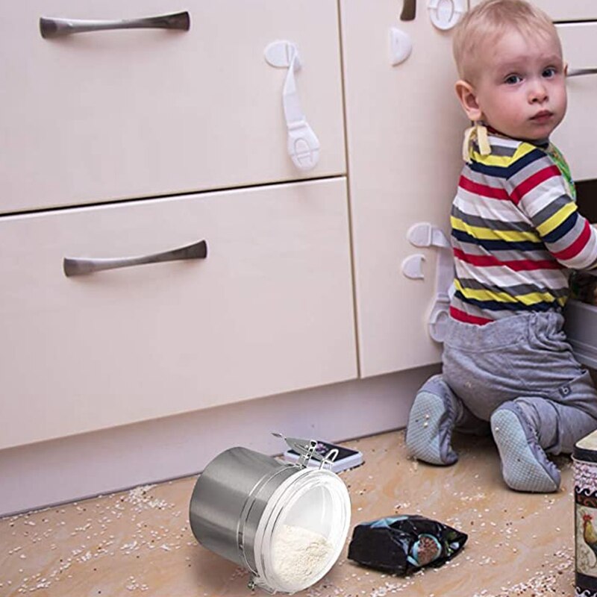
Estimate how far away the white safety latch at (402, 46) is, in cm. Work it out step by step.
Edges: (393, 27), (395, 66)
True size: about 5.4 cm
Size in the image = sqrt((395 - 393)^2 + (66 - 27)^2) = 39 px
Focal length: about 1090 px
Depth = focal length * true size / size in the image = 1090 * 5.4 / 39 = 150.9 cm
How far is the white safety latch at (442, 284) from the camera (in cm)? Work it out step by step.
Edges: (431, 223), (431, 340)
True size: about 16.7 cm
Size in the image = 340 - 223 = 117 px
Depth = focal length * true size / size in the image = 1090 * 16.7 / 117 = 155.6 cm
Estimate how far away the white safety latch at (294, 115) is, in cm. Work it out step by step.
Edges: (278, 40), (309, 170)
True size: about 17.3 cm
Size in the image = sqrt((309 - 278)^2 + (170 - 40)^2) = 134 px
Depth = focal length * true size / size in the image = 1090 * 17.3 / 134 = 140.7 cm
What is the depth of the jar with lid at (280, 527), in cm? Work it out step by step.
Edges: (189, 517), (351, 517)
True size: about 17.6 cm
Size in the image = 351 - 189 = 162 px
Depth = focal length * true size / size in the image = 1090 * 17.6 / 162 = 118.4 cm
